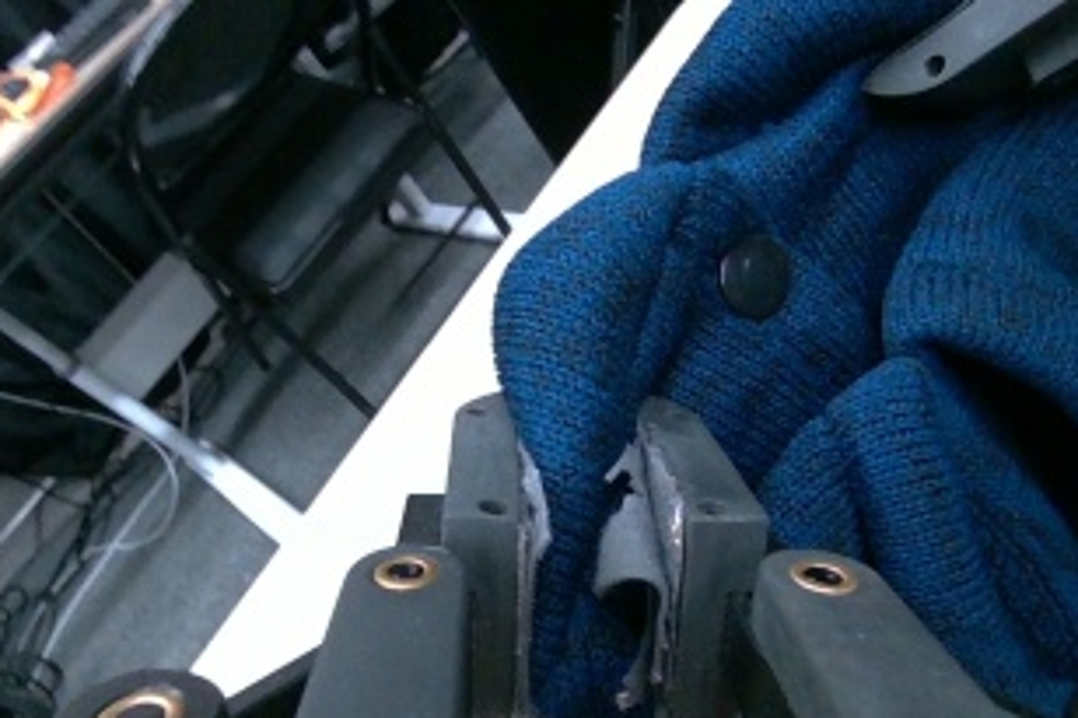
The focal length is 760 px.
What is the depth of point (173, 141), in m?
0.957
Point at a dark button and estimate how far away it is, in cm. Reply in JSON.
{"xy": [757, 274], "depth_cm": 10.7}
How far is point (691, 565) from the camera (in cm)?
7.3
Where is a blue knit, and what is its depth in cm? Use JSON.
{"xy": [957, 351], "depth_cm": 10.6}
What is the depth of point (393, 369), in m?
1.600
